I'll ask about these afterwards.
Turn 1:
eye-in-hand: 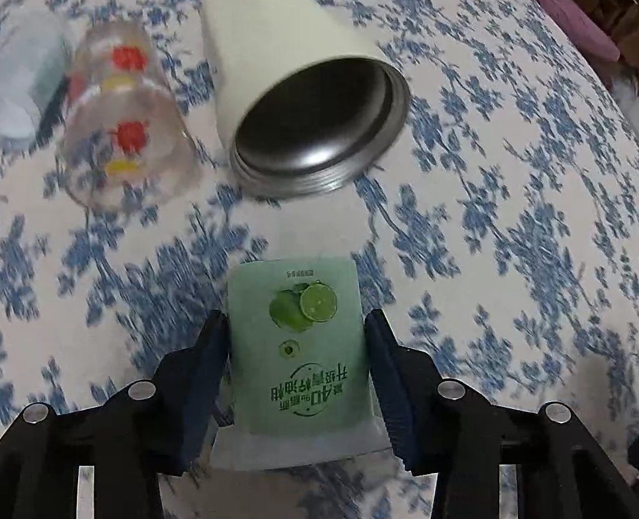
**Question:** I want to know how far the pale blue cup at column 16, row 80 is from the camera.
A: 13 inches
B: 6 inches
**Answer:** B

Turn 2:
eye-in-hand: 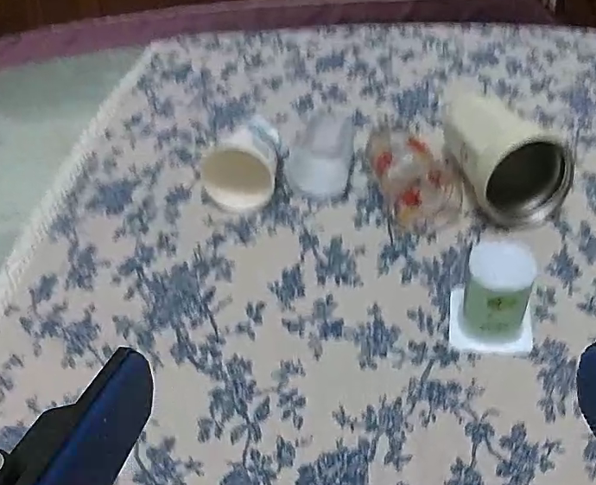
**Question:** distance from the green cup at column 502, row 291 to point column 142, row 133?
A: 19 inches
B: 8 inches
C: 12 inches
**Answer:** A

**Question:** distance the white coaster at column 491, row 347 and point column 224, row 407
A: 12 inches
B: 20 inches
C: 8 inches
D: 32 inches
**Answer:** C

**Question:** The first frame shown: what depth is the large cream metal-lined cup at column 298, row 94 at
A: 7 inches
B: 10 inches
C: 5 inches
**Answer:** A

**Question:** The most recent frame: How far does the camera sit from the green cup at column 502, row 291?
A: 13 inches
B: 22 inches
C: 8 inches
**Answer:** A

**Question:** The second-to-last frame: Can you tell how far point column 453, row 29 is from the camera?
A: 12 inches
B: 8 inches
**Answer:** A

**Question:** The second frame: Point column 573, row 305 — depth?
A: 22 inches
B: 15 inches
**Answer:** B

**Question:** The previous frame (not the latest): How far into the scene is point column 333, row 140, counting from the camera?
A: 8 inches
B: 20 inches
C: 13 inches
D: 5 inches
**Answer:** A

